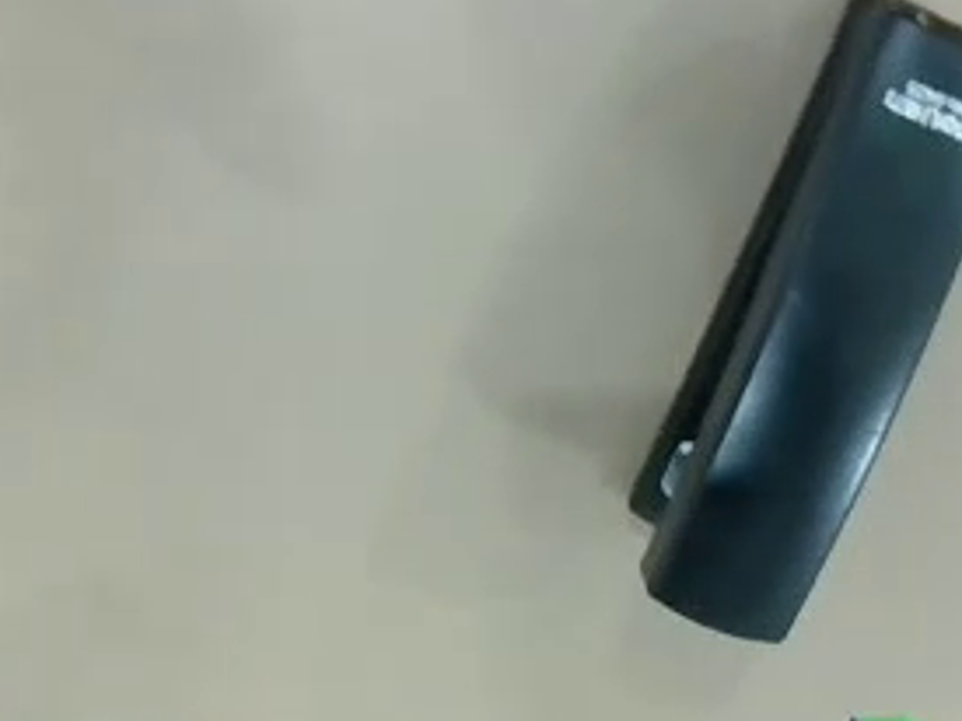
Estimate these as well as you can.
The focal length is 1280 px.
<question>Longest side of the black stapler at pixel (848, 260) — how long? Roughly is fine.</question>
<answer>11 centimetres, roughly.</answer>
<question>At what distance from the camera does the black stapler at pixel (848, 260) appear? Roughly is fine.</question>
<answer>Roughly 21 centimetres from the viewpoint.</answer>
